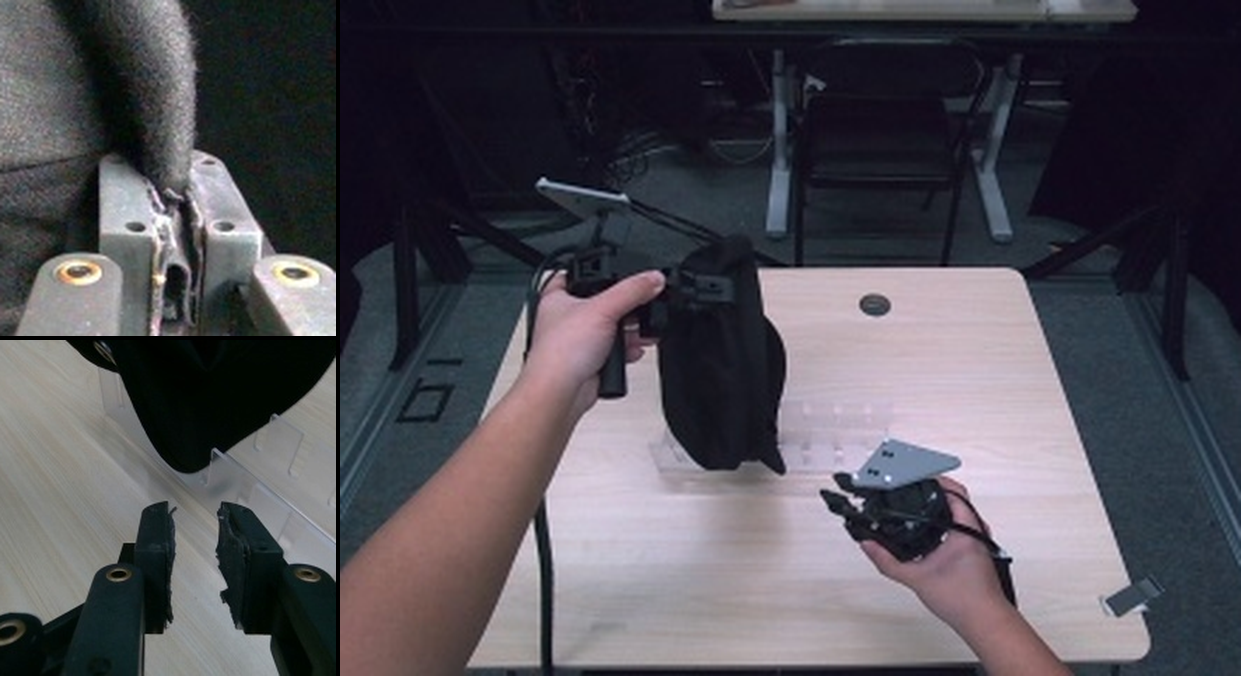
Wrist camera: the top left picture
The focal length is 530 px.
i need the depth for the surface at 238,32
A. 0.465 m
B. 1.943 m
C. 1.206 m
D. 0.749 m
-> C. 1.206 m
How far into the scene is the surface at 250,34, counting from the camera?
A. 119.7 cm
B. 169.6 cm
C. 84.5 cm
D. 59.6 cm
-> A. 119.7 cm
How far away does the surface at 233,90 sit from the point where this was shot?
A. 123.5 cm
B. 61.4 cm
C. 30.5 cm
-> A. 123.5 cm
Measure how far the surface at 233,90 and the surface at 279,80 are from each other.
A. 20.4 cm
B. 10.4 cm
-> B. 10.4 cm
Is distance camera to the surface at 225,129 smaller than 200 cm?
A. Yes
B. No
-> A. Yes
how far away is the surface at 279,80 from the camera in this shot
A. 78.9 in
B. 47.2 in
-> B. 47.2 in
